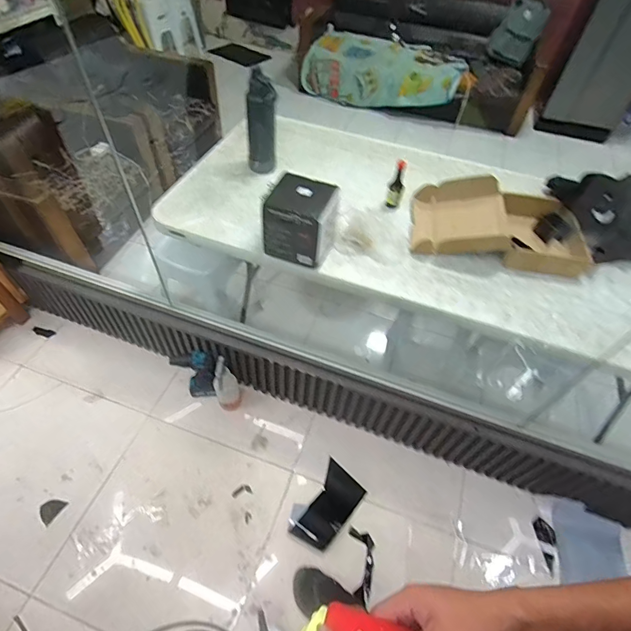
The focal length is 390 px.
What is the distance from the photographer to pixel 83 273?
1495mm

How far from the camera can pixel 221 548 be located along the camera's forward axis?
124.9 cm

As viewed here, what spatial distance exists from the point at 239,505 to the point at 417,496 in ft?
2.08

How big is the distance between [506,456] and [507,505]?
0.23 metres

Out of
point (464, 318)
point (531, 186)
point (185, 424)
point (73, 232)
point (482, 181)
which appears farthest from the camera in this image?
point (73, 232)

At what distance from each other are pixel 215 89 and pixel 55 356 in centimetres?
188.9

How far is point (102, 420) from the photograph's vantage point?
1.48m

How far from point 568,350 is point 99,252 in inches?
80.26

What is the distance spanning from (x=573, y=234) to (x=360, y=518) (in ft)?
3.74

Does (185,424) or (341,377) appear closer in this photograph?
(341,377)

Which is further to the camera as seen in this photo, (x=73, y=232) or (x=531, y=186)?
(x=73, y=232)

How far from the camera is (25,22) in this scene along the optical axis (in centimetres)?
196.2

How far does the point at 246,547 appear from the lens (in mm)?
1254

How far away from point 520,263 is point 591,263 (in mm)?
179

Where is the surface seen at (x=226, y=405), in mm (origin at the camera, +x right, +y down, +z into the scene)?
(-342, 344, 1479)

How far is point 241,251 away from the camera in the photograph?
108.7 cm

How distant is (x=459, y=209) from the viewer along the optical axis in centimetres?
115.8

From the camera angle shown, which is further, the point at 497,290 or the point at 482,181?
the point at 482,181

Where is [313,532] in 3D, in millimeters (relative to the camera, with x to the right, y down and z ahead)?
(-7, 725, 1292)

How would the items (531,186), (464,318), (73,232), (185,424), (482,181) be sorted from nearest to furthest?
1. (464,318)
2. (482,181)
3. (531,186)
4. (185,424)
5. (73,232)

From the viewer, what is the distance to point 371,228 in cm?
108.7

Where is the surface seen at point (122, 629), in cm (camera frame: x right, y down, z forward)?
(-56.1, 91.1, 111.9)

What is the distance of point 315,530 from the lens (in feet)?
4.25
